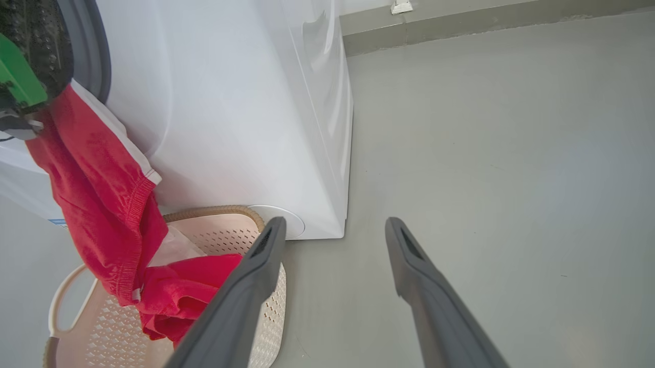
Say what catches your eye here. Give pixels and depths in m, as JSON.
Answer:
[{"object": "washing machine", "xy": [230, 102], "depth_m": 0.231}, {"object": "red clothes", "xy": [97, 194], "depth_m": 0.282}]

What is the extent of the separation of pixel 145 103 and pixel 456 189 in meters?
0.465

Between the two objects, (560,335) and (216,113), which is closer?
(216,113)

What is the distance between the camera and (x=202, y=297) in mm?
294

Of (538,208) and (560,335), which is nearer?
(560,335)

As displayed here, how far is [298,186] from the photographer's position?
319 millimetres

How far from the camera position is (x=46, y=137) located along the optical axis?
253 mm

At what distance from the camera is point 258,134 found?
0.846 feet

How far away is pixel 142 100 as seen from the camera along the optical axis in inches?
10.10

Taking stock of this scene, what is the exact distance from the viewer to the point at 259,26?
7.09 inches

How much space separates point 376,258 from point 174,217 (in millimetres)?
320

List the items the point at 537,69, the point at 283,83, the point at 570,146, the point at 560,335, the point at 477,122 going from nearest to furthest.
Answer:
the point at 283,83, the point at 560,335, the point at 570,146, the point at 477,122, the point at 537,69

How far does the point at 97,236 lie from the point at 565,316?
0.559 m

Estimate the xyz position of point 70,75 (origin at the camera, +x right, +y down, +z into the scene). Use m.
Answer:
(-0.253, -0.106, 0.234)

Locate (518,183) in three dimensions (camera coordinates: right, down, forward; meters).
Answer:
(0.321, 0.000, 0.416)

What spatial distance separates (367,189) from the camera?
0.488m

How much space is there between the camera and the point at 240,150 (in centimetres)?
27.8

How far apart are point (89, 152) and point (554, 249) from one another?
590 millimetres
